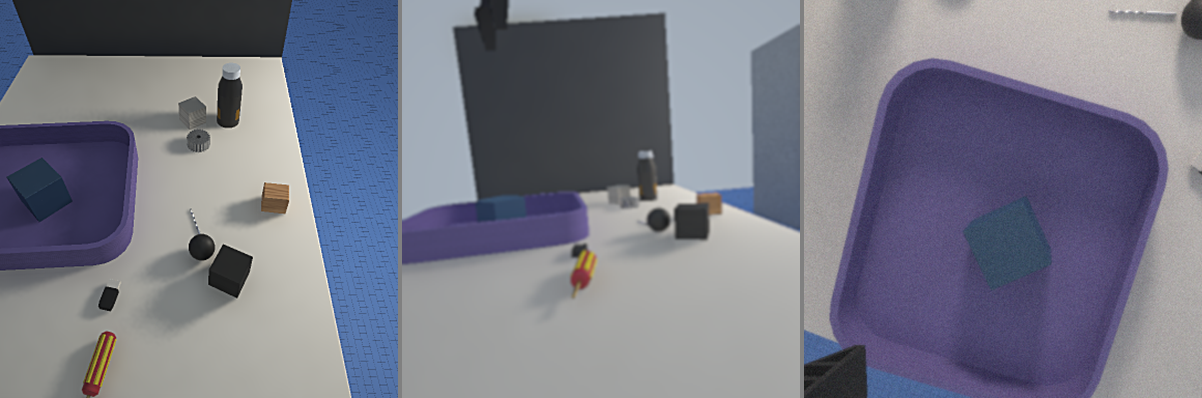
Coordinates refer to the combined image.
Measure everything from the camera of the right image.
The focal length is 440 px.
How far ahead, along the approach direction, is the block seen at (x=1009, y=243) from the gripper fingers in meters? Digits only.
0.238
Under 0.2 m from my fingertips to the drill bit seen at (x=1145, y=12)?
No.
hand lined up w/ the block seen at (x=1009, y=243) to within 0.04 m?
Yes.
